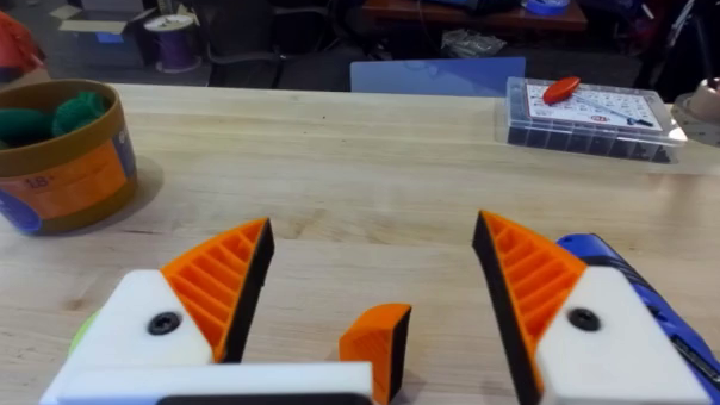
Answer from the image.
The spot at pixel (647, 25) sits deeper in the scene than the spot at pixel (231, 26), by 1.35 meters.
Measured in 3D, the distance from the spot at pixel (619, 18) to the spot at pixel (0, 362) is 3.69 meters.
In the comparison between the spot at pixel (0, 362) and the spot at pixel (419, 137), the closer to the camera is the spot at pixel (0, 362).
